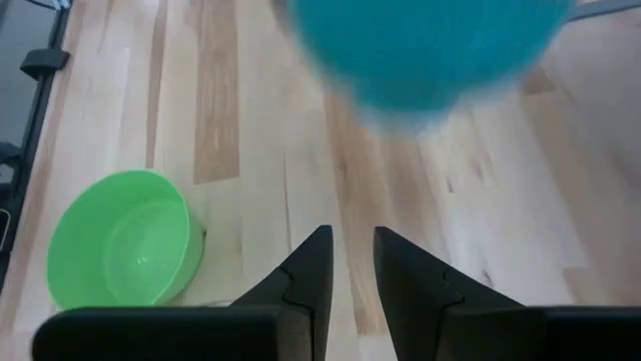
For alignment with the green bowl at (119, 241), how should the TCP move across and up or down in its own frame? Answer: 193 millimetres to the left and 95 millimetres down
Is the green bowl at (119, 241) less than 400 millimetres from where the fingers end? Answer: Yes
